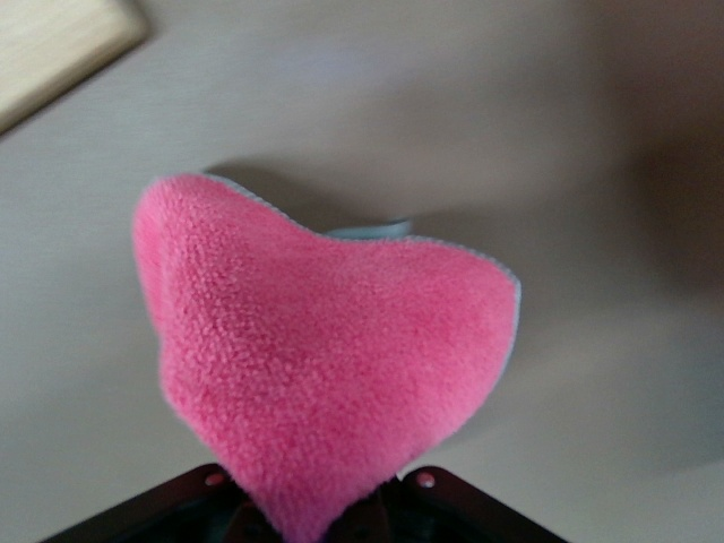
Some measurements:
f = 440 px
(1) How far apart are the spot at (379,145) and the spot at (511,442) in real space, point to point? Use a full sentence.
Solution: The actual distance between the spot at (379,145) and the spot at (511,442) is close to 0.190 m.
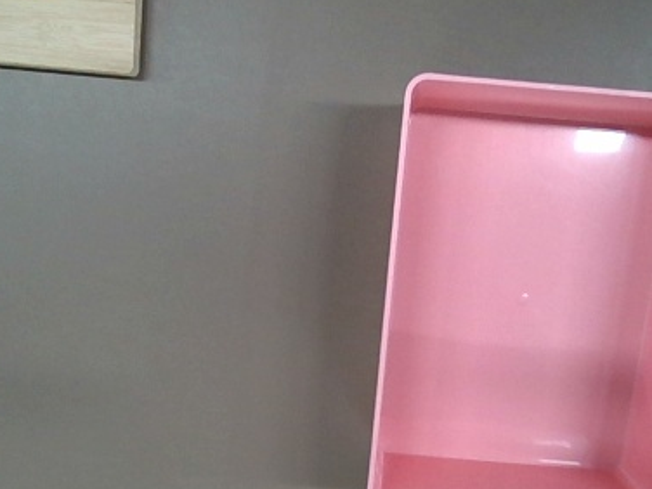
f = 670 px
(2) How far apart are the spot at (16,35) and the spot at (84,250) in real space, point to point? Use a full sentence.
Solution: The actual distance between the spot at (16,35) and the spot at (84,250) is close to 0.178 m.
